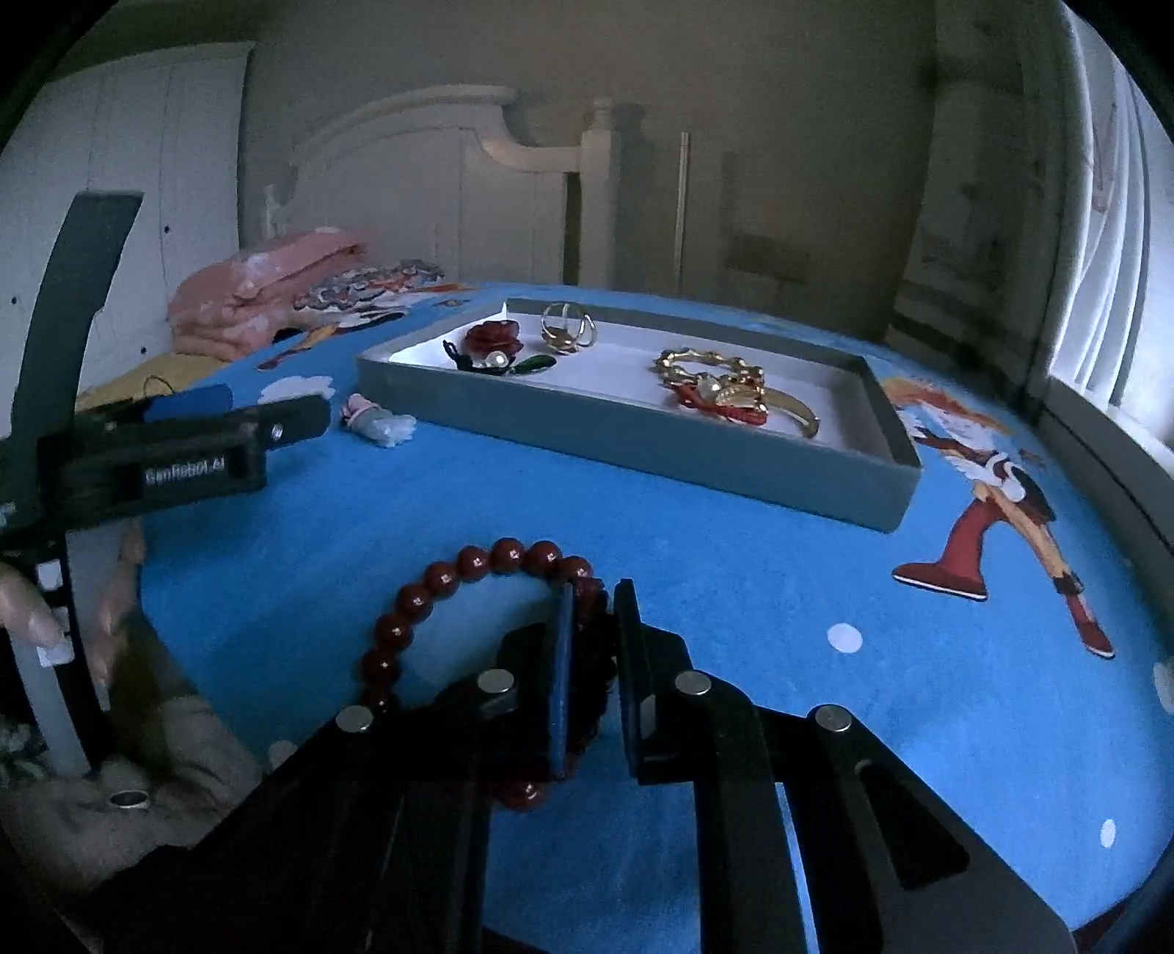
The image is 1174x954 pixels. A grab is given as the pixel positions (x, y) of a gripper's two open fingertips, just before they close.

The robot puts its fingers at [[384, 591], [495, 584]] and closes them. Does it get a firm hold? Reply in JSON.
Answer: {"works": false, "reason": "slips"}

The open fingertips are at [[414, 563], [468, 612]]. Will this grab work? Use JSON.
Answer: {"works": true}

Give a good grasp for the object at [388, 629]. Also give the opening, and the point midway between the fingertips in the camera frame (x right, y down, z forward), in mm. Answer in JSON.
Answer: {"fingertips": [[416, 558], [472, 617]], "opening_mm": 34, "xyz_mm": [-48, 32, 137]}

